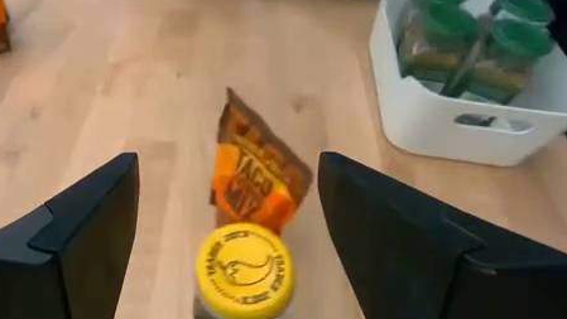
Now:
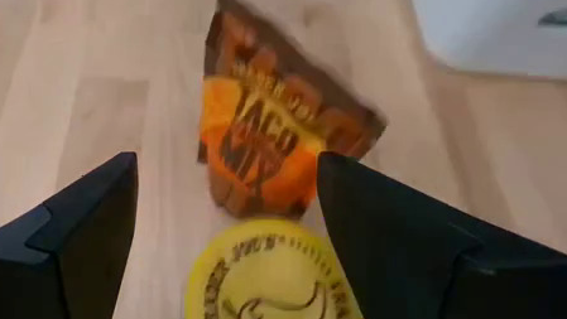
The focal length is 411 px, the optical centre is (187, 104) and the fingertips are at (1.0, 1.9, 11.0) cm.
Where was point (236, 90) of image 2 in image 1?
[236, 152]
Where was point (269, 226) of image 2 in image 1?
[246, 226]
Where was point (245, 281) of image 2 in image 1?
[230, 252]
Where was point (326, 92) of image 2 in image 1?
[286, 155]
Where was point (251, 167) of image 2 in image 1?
[245, 204]
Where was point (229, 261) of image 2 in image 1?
[222, 241]
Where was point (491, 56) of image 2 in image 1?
[427, 142]
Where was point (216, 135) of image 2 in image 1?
[222, 183]
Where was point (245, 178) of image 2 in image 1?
[241, 212]
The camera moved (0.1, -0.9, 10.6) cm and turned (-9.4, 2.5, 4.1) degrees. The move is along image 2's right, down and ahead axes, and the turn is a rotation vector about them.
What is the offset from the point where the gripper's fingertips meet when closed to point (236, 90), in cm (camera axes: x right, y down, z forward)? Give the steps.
In image 1: (236, 152)
Lens distortion: small
With the camera's turn undone = (236, 152) rotated by (9.4, -2.5, -4.1) degrees = (219, 81)
Shift in x = 219 - 236 = -17 px
Pixels from centre = 219 - 187 = 32 px
Depth = (focal length * move right - pixels from centre * move ahead) / shift = (411 * 0.1 - 32 * 10.6) / (-17) = (41.1 - 339.2) / (-17) = -298.1 / (-17) = 17.5 cm
Right of the camera = (x - centre x) * depth / focal length = (236 - 187) * 17.5 / 411 = 2.1 cm
Down from the camera = (y - centre y) * depth / focal length = (90 - 104) * 17.5 / 411 = -0.6 cm
From the fingertips = (right, down, depth) - fingertips = (2.1, -0.6, 17.5) - (1.0, 1.9, 11.0) = (1.1, -2.5, 6.5) cm
Between the fingers? no
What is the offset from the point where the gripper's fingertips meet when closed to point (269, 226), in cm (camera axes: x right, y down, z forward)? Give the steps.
In image 1: (246, 226)
Lens distortion: small
With the camera's turn undone = (246, 226) rotated by (9.4, -2.5, -4.1) degrees = (232, 151)
Shift in y = 151 - 226 = -75 px
Pixels from centre = 151 - 104 = 47 px
Depth = (focal length * move down - pixels from centre * move ahead) / shift = (411 * (-0.9) - 47 * 10.6) / (-75) = (-369.9 - 498.2) / (-75) = -868.1 / (-75) = 11.6 cm
Right of the camera = (x - centre x) * depth / focal length = (269 - 187) * 11.6 / 411 = 2.3 cm
Down from the camera = (y - centre y) * depth / focal length = (226 - 104) * 11.6 / 411 = 3.4 cm
From the fingertips = (right, down, depth) - fingertips = (2.3, 3.4, 11.6) - (1.0, 1.9, 11.0) = (1.3, 1.5, 0.6) cm
Between the fingers? maybe
